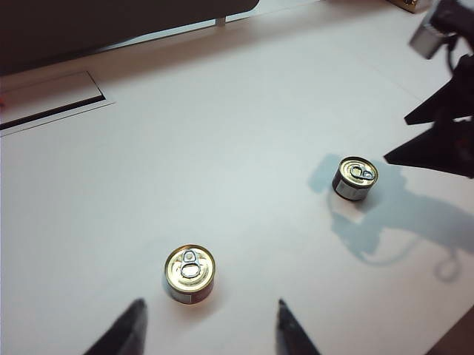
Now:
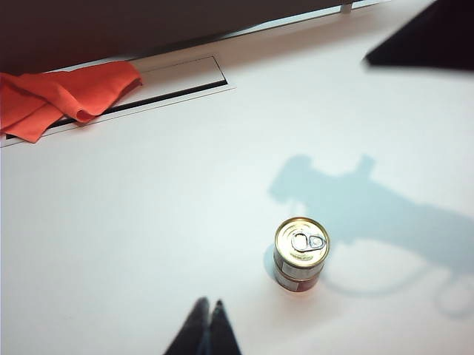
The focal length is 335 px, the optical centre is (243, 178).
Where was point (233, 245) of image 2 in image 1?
[123, 275]
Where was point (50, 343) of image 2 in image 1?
out of view
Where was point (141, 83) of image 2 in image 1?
[2, 105]
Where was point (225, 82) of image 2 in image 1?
[102, 97]
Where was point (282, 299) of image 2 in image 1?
[179, 322]
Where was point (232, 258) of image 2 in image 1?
[123, 289]
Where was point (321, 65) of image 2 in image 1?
[202, 77]
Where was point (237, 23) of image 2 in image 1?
[110, 36]
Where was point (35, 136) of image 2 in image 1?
out of view
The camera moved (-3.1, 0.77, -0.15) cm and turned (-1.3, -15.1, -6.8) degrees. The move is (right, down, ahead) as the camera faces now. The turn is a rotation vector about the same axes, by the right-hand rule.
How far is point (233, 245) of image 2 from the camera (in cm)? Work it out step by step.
Same point in image 1: (123, 275)
Lens distortion: small
Without the rotation = (123, 275) rotated by (1.3, 15.1, 6.8) degrees = (207, 252)
Parallax in x = 207 - 233 = -26 px
Pixels from centre = 207 - 243 = -36 px
Depth = (focal length · move right - pixels from centre · move ahead) / parallax = (335 · (-3.1) - (-36) · (-0.15)) / (-26) = (-1038.5 - 5.4) / (-26) = -1043.9 / (-26) = 40.2 cm
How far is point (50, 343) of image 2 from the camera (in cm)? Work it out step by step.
Same point in image 1: out of view, so can't triangulate
Estimated depth ≈ 35.3 cm
